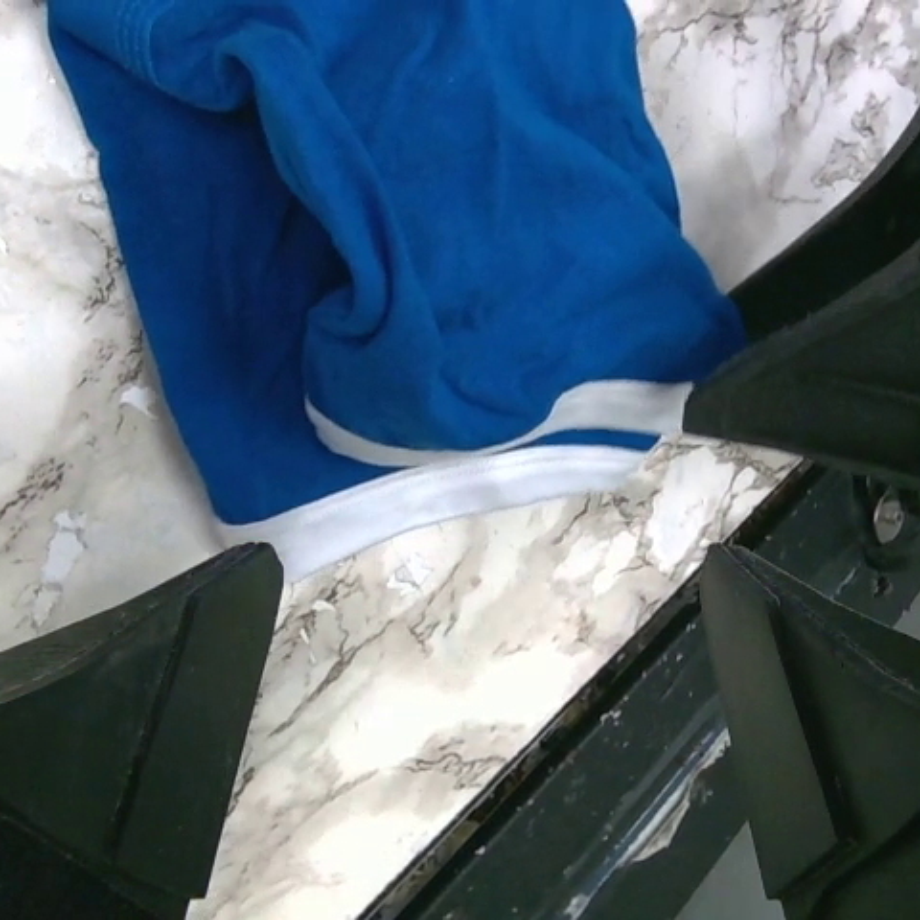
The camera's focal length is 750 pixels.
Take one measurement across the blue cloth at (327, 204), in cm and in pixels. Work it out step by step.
Actual size ~ 14.6 cm
Edges: (126, 269), (641, 105)
Size in pixels = sqrt((641 - 126)**2 + (269 - 105)**2) = 540 px
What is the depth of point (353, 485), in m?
0.212
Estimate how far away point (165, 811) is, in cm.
10.1
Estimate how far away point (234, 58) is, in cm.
14.9
